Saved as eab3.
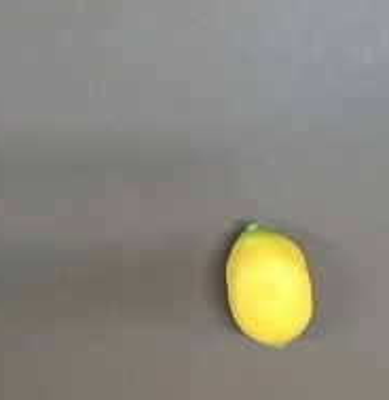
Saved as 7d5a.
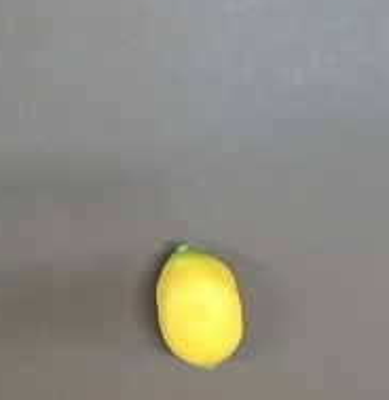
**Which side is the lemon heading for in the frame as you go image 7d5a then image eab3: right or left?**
Right

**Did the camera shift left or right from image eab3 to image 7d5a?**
Right

